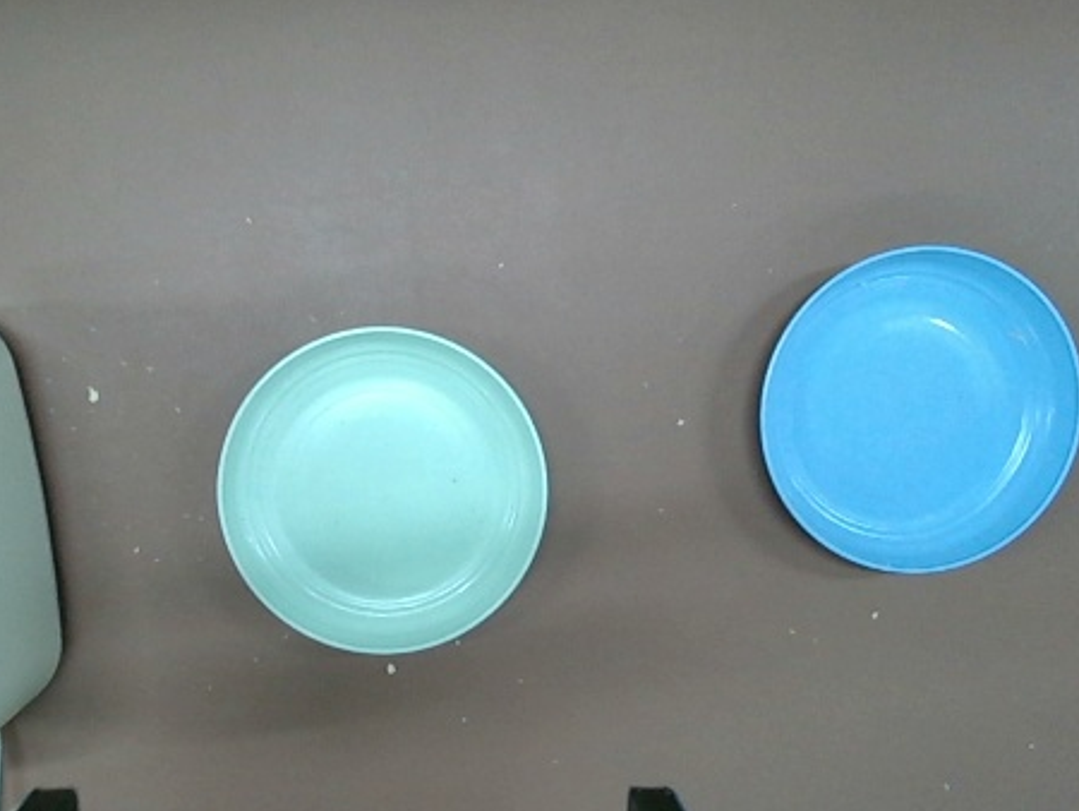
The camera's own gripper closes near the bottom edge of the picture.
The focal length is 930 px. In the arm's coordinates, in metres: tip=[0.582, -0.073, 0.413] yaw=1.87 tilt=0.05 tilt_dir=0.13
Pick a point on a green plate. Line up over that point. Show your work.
Green plate: pixel (384, 464)
Going straight down, the gripper lands at: (404, 468)
Offset right in the picture ≈ -0.012 m
Offset up in the picture ≈ 0.003 m
Picture right, in the arm's axes = (cos(yaw), sin(yaw)) = (cos(1.87), sin(1.87)) = (-0.295, 0.956)
Picture up, in the arm's axes = (-sin(yaw), cos(yaw)) = (-0.956, -0.295)
Move = offset right · picture right + offset up · picture up = -0.012 · (-0.295, 0.956) + 0.003 · (-0.956, -0.295) = (0.001, -0.012) m
Goal = tip + move = (0.582, -0.073) + (0.001, -0.012) = (0.583, -0.085) m
Length of the move = √(0.001² + (-0.012)²) = 0.012 m
Lined up before the move (within 0.02 m)? 0.012 < 0.02, so yes
